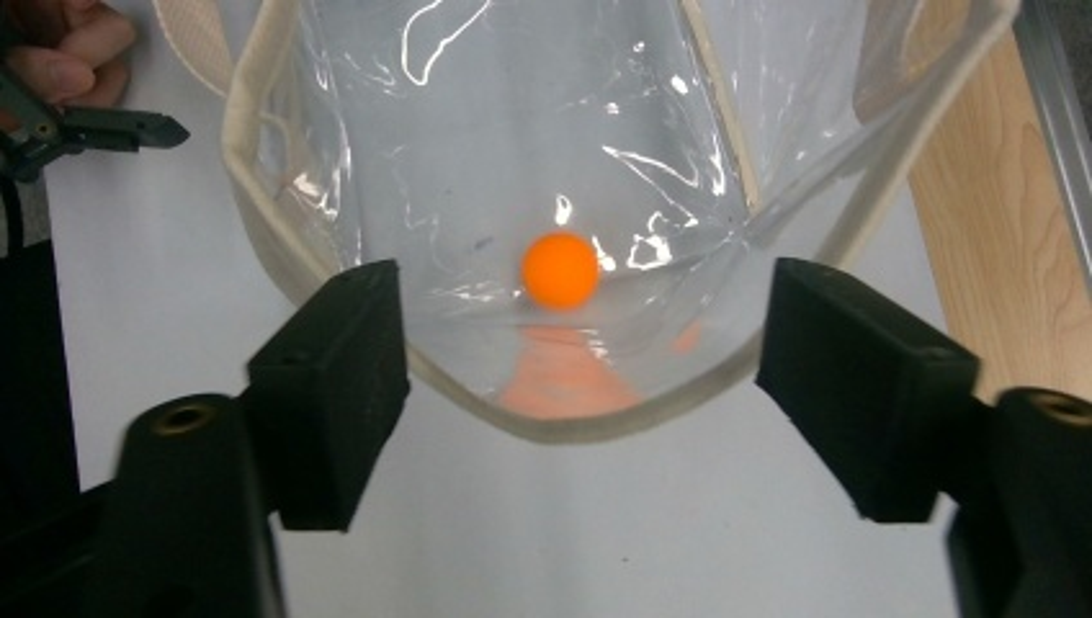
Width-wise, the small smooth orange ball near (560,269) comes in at 3.8 centimetres.
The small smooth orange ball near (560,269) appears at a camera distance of 29.0 centimetres.
